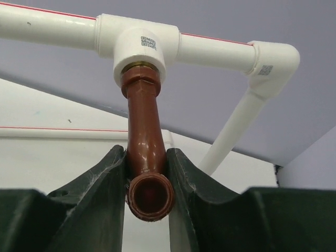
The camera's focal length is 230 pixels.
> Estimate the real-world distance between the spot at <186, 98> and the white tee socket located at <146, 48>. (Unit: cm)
40.7
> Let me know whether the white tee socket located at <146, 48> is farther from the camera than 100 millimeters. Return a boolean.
true
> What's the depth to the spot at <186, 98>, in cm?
55.5
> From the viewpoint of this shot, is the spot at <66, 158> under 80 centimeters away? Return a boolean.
true
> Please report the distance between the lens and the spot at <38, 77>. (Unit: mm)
588
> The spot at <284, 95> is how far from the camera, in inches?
20.2
